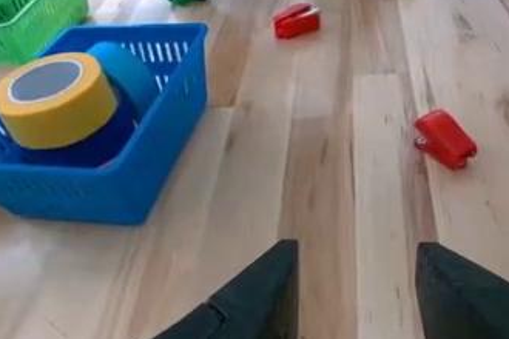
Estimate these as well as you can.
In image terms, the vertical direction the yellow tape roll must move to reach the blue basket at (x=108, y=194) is down.
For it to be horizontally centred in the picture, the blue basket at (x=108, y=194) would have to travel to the right.
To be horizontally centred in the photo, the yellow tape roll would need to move right.
